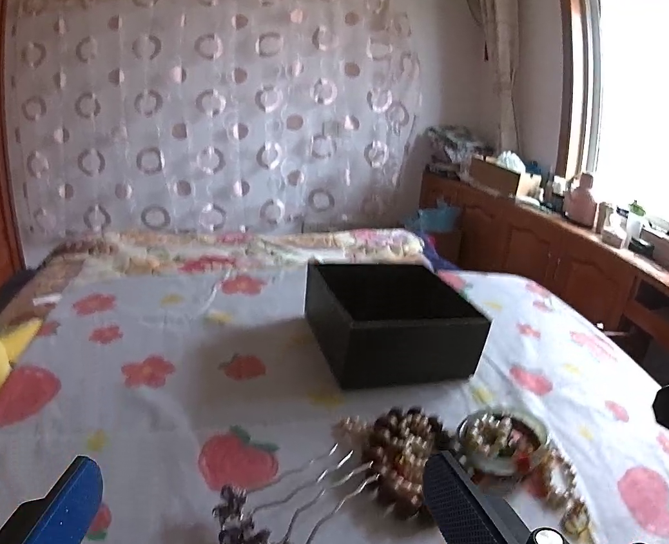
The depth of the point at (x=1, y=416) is 0.20 meters.
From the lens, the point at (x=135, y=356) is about 0.30 meters away.
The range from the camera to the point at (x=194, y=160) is 1.98 meters.
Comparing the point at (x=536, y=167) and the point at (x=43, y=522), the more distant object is the point at (x=536, y=167).
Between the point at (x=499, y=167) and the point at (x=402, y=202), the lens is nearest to the point at (x=499, y=167).
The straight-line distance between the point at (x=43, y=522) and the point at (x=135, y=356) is 0.27 meters.
